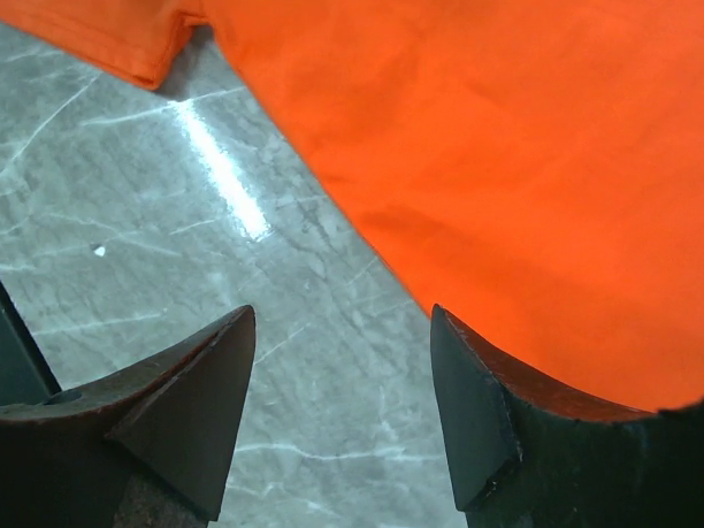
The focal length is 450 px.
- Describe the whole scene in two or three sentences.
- A large piece of bright orange fabric covers the upper right of a grey surface with pale, marble-like veins. A bright streak of reflected light shines on the surface at the upper left. Two dark gripper fingers reach in from the bottom left and bottom right.
- depth of the point at <255, 408>
Report lengths in millimeters. Answer in a sentence.
- The range from the camera to the point at <255, 408> is 277 mm.
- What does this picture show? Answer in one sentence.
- A bright orange piece of fabric, possibly a garment, lies on a grey marble-patterned surface, with two dark gripper fingers in the foreground.
- Checking: how far is the point at <651, 194> from my camera right now, in millimeters? Answer in a sentence.
- The point at <651, 194> appears at a camera distance of 239 mm.
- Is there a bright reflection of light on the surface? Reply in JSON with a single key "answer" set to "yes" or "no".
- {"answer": "yes"}
